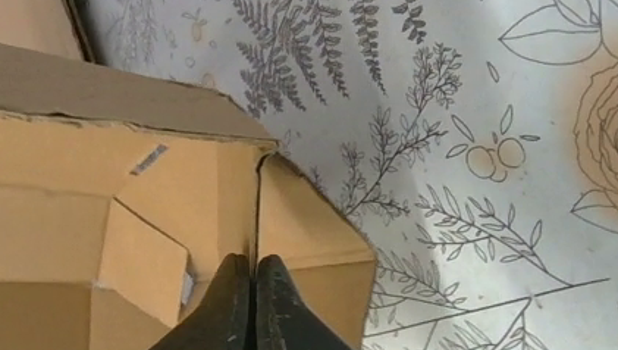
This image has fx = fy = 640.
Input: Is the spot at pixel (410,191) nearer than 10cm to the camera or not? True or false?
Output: false
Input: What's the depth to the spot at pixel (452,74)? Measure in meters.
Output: 0.180m
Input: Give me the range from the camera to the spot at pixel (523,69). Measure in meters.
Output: 0.162m
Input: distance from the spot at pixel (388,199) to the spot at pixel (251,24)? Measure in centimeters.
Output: 9.1cm
